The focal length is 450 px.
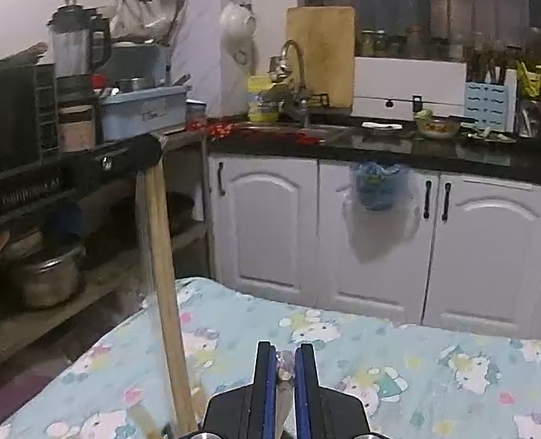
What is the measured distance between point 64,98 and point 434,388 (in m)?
1.087

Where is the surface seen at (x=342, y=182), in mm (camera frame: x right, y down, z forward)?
(243, -125, 1492)

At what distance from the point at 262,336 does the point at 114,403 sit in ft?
0.891

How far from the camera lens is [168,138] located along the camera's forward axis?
58.60 inches

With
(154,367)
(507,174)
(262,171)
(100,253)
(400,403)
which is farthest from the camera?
(262,171)

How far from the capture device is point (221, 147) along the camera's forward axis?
5.356ft

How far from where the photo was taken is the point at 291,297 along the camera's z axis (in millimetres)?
1728

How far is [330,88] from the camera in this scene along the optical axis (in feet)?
6.313

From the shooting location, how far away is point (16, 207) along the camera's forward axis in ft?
0.436

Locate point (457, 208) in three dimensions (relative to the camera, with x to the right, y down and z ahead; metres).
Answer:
(0.605, -0.042, 1.354)

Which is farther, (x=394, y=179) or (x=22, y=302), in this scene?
(x=394, y=179)

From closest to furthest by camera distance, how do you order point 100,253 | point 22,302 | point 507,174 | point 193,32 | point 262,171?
1. point 22,302
2. point 507,174
3. point 100,253
4. point 262,171
5. point 193,32

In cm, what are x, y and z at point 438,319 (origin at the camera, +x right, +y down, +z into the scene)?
(61.0, 36.0, 151.0)

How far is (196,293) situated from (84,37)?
794 mm

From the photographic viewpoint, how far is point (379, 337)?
70.3 cm

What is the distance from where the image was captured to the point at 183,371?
0.250 m

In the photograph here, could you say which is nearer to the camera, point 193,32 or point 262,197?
point 262,197

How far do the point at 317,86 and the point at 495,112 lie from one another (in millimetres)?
791

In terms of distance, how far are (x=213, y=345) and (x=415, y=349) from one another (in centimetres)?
32.9

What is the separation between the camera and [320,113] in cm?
196.5

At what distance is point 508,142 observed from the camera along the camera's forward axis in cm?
156.2

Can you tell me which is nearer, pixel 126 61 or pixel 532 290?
pixel 532 290

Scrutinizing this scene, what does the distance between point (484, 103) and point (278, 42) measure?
38.42 inches
